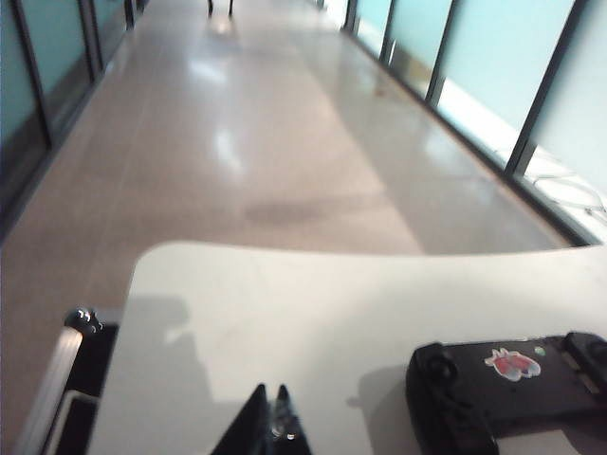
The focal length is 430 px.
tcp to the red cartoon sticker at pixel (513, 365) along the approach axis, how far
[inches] 8.7 in.
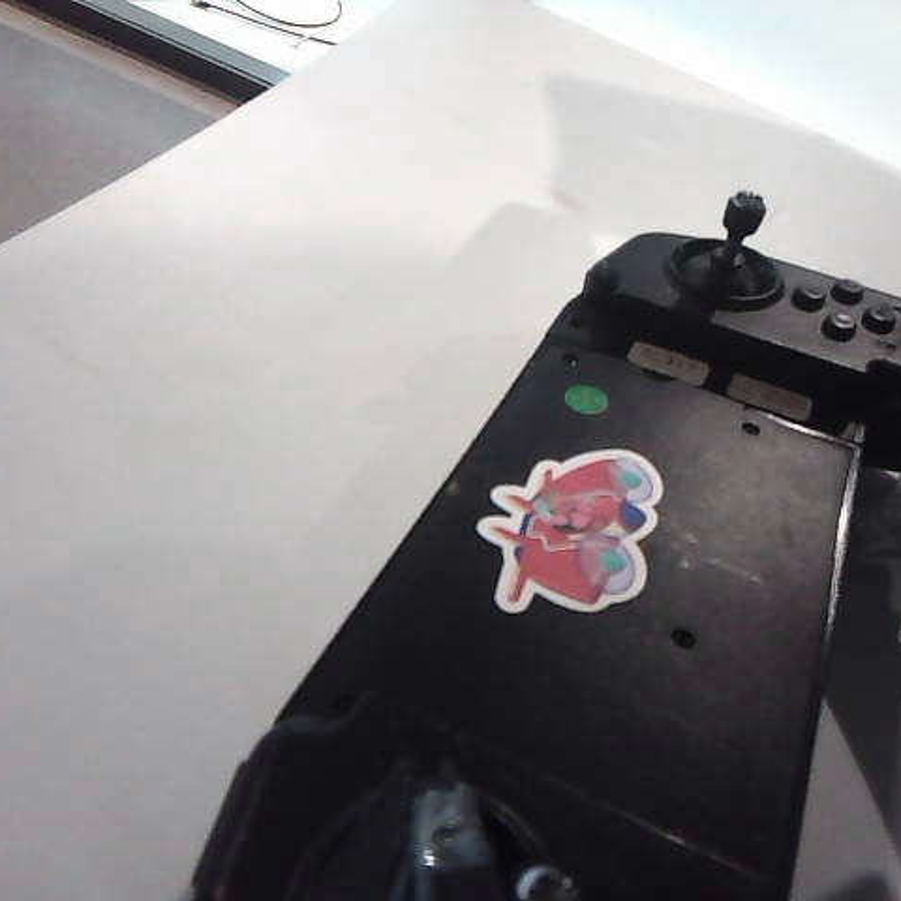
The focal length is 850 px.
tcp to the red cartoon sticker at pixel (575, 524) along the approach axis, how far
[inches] 3.0 in.
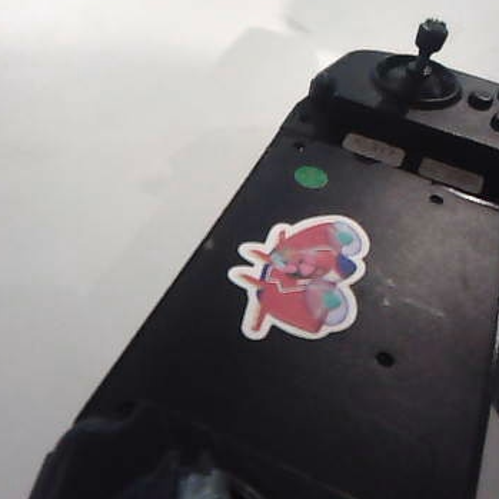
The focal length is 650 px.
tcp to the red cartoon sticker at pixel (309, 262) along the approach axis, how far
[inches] 3.1 in.
